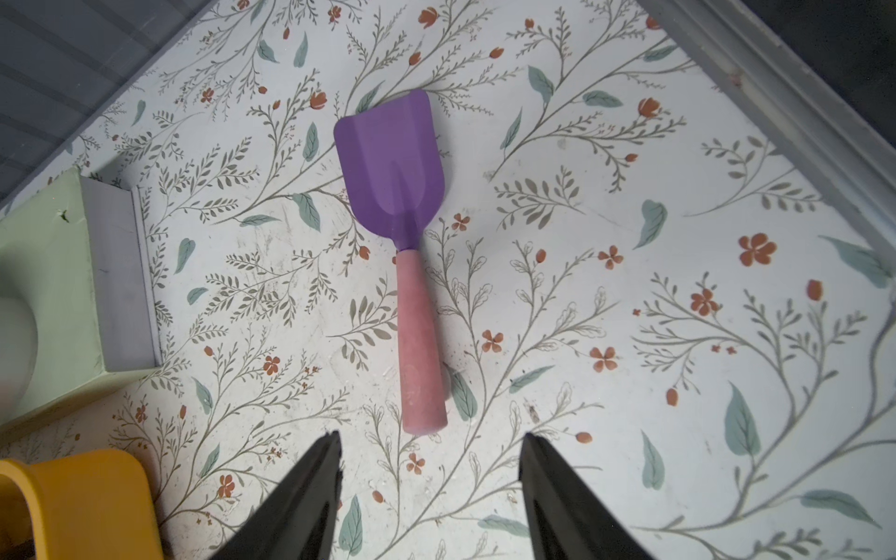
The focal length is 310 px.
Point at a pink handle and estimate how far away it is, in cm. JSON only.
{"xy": [424, 418], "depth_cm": 16.9}
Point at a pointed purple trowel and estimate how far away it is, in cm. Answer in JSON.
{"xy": [387, 148], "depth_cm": 21.8}
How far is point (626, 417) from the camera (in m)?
0.172
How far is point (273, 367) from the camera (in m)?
0.240
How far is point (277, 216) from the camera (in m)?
0.259
